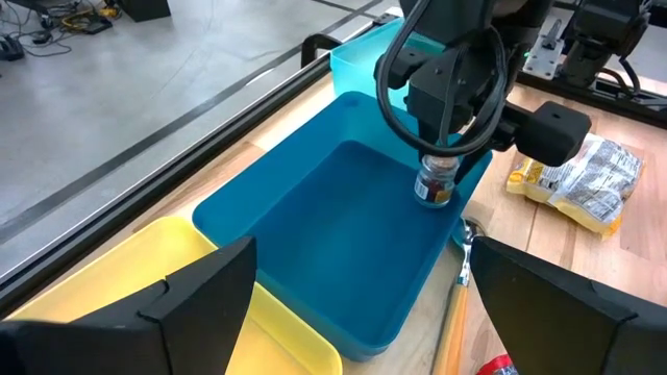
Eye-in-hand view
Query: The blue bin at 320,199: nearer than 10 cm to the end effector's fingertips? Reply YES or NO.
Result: NO.
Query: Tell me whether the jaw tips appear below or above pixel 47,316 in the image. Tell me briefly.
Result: The jaw tips appear above pixel 47,316 in the image.
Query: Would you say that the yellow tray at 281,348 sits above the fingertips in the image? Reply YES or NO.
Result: NO.
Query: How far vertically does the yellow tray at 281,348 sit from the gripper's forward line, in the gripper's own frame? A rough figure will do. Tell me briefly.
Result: Jog 16 cm down.
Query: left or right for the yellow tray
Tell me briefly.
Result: From what I can see, left.
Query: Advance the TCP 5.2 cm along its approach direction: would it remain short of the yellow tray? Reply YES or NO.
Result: YES.
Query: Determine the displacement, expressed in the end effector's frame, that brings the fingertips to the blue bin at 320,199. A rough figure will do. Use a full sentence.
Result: The gripper should go 3 cm left, 8 cm down and 26 cm forward.
